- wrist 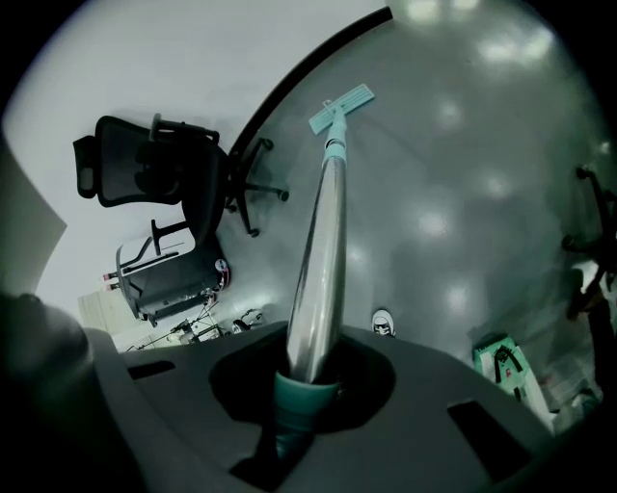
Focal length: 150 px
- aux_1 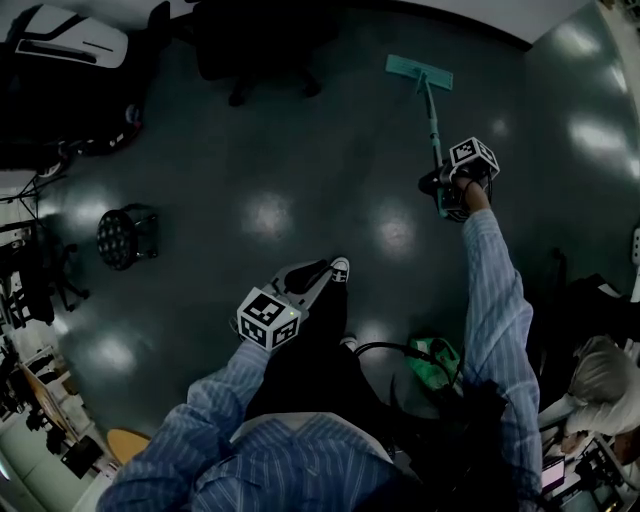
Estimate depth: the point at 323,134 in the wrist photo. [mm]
679 millimeters
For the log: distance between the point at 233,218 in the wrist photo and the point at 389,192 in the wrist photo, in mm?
1241 millimeters
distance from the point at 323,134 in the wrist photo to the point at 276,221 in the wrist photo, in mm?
611 millimeters
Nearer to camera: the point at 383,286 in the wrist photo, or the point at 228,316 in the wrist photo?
the point at 383,286 in the wrist photo
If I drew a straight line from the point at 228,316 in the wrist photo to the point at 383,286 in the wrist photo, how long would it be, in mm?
2055 millimeters
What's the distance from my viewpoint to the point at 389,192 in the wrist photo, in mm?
587 millimeters
